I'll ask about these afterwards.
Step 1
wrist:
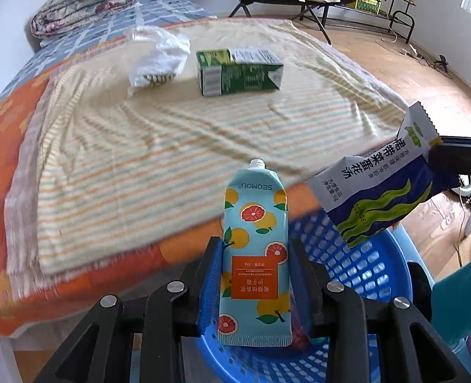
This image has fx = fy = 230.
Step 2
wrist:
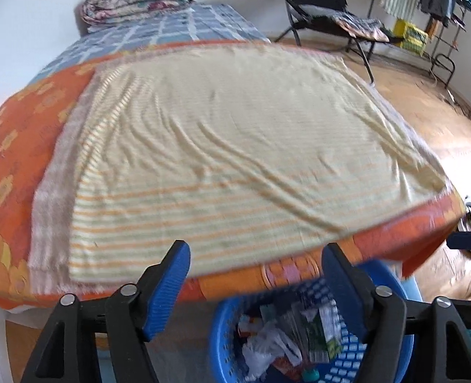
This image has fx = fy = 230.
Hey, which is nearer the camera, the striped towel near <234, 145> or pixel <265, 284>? pixel <265, 284>
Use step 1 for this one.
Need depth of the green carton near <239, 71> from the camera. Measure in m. 0.252
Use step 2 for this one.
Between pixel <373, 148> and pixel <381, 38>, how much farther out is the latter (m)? 0.515
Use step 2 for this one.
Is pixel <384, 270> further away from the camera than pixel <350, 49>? No
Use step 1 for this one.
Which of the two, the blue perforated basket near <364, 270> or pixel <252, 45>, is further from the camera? pixel <252, 45>
